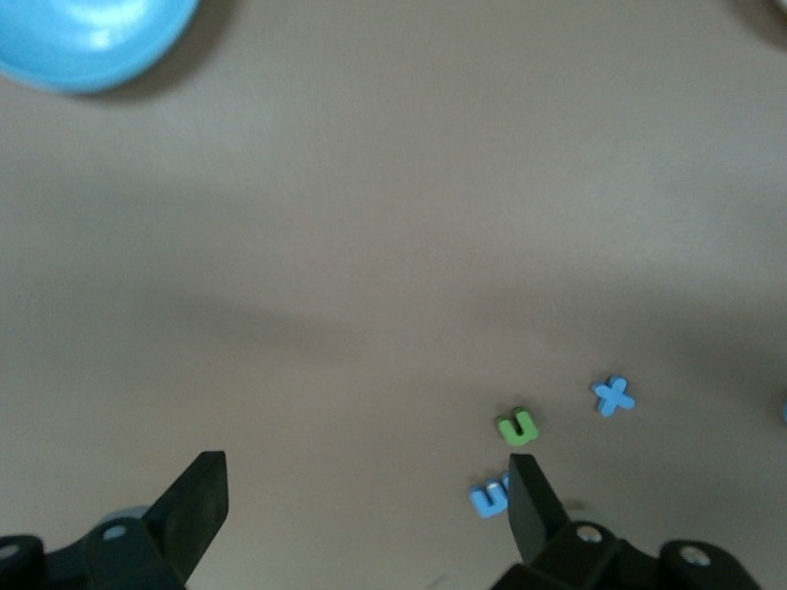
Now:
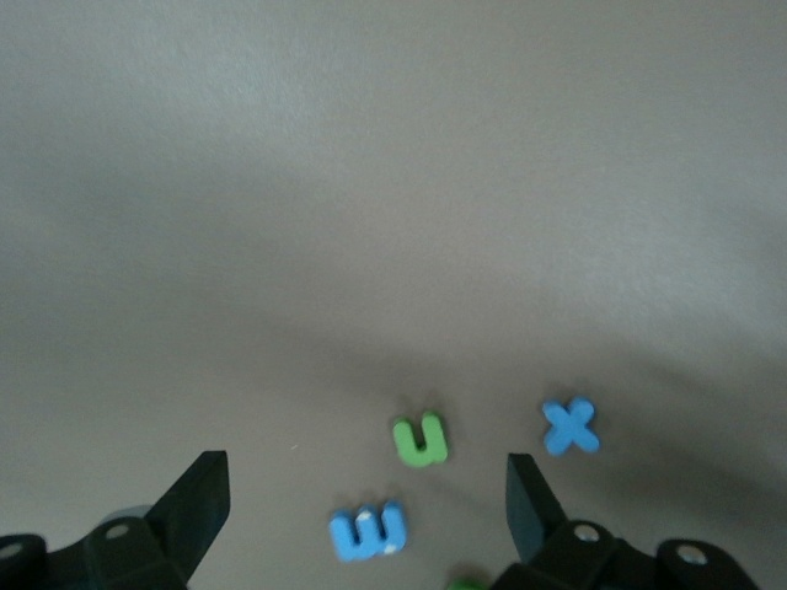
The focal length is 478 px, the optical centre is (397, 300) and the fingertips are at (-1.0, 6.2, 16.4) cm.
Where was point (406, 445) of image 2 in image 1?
[510, 434]
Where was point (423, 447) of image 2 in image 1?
[521, 432]
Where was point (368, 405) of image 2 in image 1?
[477, 413]
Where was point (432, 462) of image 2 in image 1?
[529, 440]
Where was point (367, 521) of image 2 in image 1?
[495, 488]
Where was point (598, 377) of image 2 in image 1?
[625, 358]
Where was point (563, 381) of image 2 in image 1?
[601, 367]
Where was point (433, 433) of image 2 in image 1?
[525, 422]
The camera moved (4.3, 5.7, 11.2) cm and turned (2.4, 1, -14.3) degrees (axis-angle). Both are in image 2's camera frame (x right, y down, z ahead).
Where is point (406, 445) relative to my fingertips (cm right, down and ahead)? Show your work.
Same point in image 1: (510, 434)
Lens distortion: small
With the camera's turn undone = (510, 434) rotated by (-2.4, -1, 14.3) degrees = (463, 478)
Parallax in x = 463 - 406 = 57 px
Pixels from centre = 463 - 397 = 66 px
Depth = (focal length × move right - pixels from centre × move ahead) / parallax = (478 × 4.3 - 66 × 11.2) / 57 = (2055.4 - 739.2) / 57 = 1316.2 / 57 = 23.1 cm
Right of the camera = (x - centre x) × depth / focal length = (406 - 397) × 23.1 / 478 = 0.4 cm
Down from the camera = (y - centre y) × depth / focal length = (445 - 300) × 23.1 / 478 = 7.0 cm
From the fingertips = (right, down, depth) - fingertips = (0.4, 7.0, 23.1) - (-1.0, 6.2, 16.4) = (1.4, 0.8, 6.7) cm
Between the fingers? no
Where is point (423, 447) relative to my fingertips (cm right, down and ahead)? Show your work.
Same point in image 1: (521, 432)
Lens distortion: small
With the camera's turn undone = (521, 432) rotated by (-2.4, -1, 14.3) degrees = (475, 479)
Parallax in x = 475 - 423 = 52 px
Pixels from centre = 475 - 397 = 78 px
Depth = (focal length × move right - pixels from centre × move ahead) / parallax = (478 × 4.3 - 78 × 11.2) / 52 = (2055.4 - 873.6) / 52 = 1181.8 / 52 = 22.7 cm
Right of the camera = (x - centre x) × depth / focal length = (423 - 397) × 22.7 / 478 = 1.2 cm
Down from the camera = (y - centre y) × depth / focal length = (447 - 300) × 22.7 / 478 = 7.0 cm
From the fingertips = (right, down, depth) - fingertips = (1.2, 7.0, 22.7) - (-1.0, 6.2, 16.4) = (2.2, 0.8, 6.3) cm
Between the fingers? no
